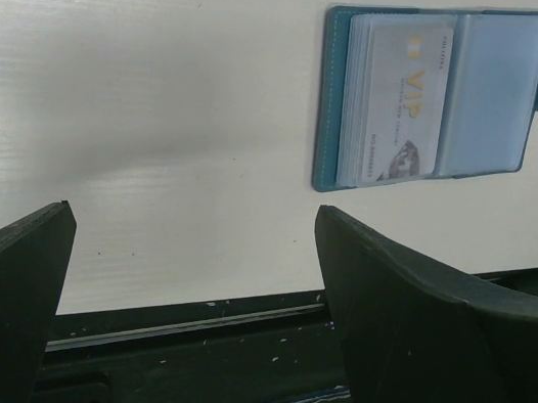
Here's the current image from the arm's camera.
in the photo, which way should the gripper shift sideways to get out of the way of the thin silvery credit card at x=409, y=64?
left
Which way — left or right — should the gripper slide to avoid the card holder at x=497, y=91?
left
